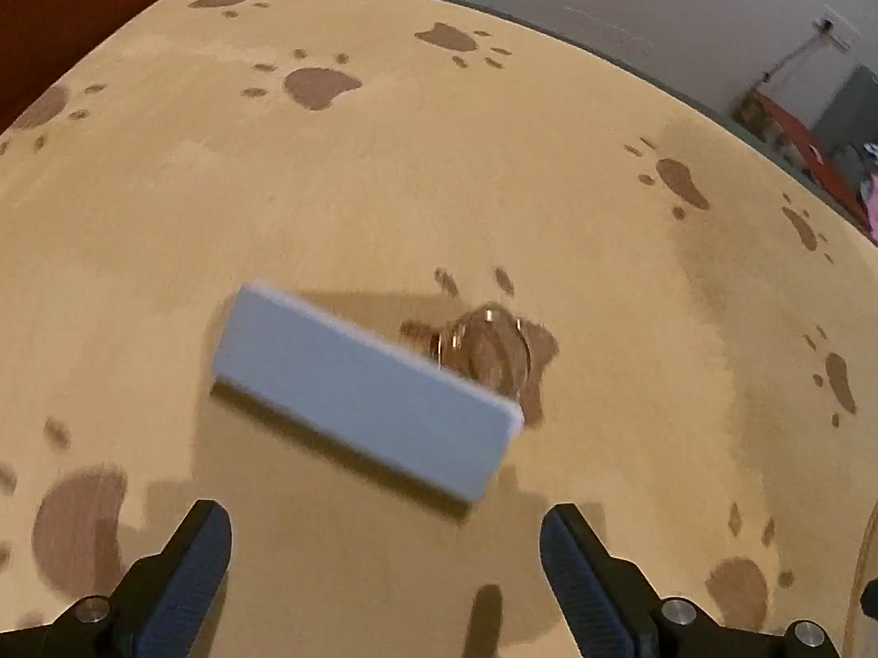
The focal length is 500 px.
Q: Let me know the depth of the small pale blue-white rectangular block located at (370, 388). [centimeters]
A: Approx. 14.0 cm.
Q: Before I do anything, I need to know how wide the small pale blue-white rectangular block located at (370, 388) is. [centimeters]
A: Approx. 3.3 cm.
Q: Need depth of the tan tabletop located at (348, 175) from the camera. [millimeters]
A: Approx. 202 mm.
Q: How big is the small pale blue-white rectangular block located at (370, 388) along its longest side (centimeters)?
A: Approx. 8.9 cm.
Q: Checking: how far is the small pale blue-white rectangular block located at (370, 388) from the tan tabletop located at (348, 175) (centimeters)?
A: Approx. 10.9 cm.
